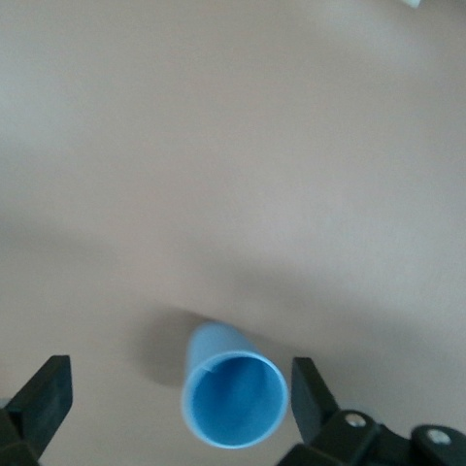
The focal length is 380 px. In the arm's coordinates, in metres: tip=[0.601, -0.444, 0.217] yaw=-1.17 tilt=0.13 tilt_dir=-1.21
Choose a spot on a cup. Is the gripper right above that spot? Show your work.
Cup: at (235, 390)
Spot straight below the gripper: (166, 280)
Offset right in the image ≈ 0.062 m
Offset up in the image ≈ -0.105 m
Image right, in the arm's axes = (cos(yaw), sin(yaw)) = (cos(-1.17), sin(-1.17)) = (0.390, -0.921)
Image up, in the arm's axes = (-sin(yaw), cos(yaw)) = (0.921, 0.390)
Move = offset right × image right + offset up × image up = 0.062 × (0.390, -0.921) + (-0.105) × (0.921, 0.390) = (-0.073, -0.098) m
Target = tip + move = (0.601, -0.444) + (-0.073, -0.098) = (0.528, -0.542) m
Length of the move = √((-0.073)² + (-0.098)²) = 0.122 m
Lined up (within 0.02 m)? 0.122 ≥ 0.02, so no
